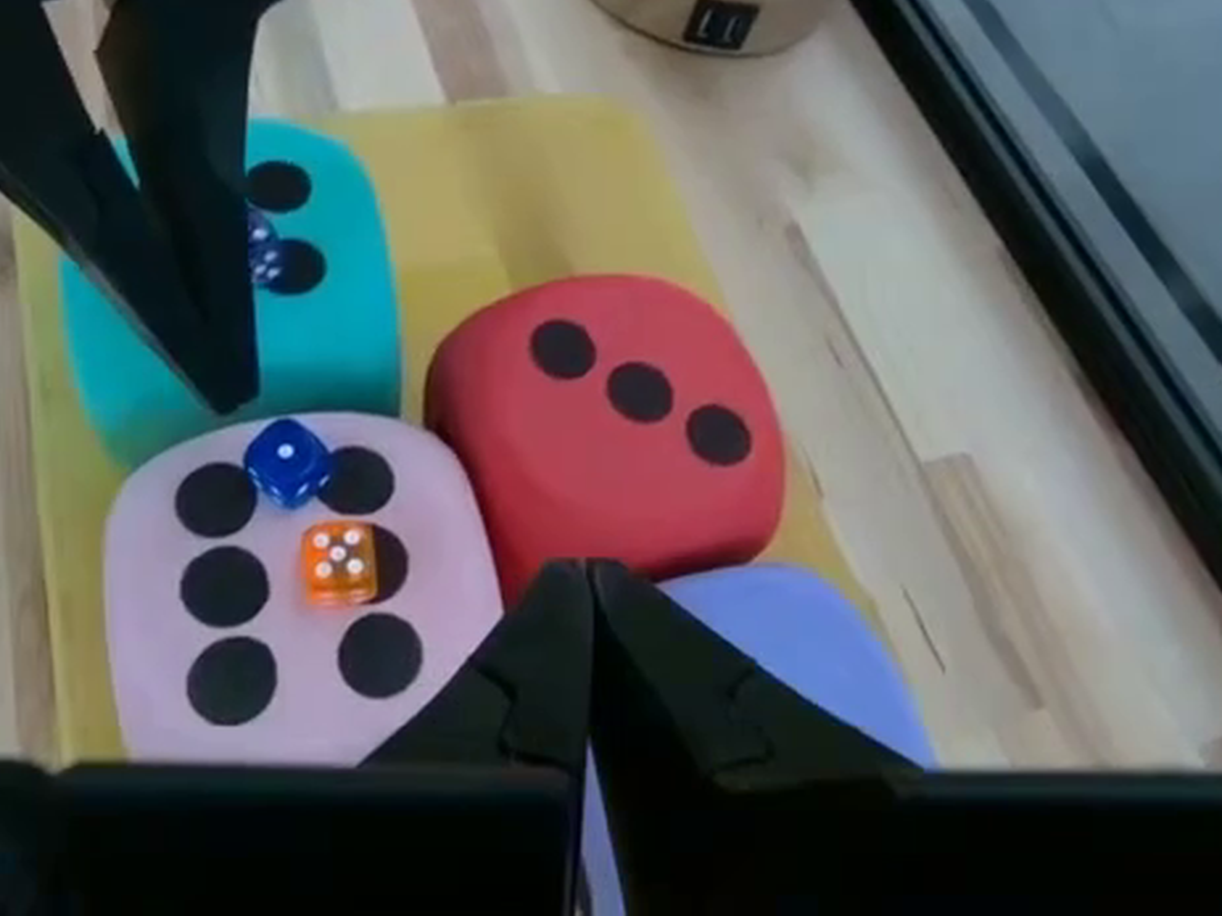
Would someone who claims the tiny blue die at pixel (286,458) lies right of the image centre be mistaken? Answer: yes
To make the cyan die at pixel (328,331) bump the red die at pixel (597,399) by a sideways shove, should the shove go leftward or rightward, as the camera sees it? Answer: rightward
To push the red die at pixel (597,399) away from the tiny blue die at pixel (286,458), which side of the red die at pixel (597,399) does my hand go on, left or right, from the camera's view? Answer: left
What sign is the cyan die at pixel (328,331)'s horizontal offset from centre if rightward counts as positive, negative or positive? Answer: negative
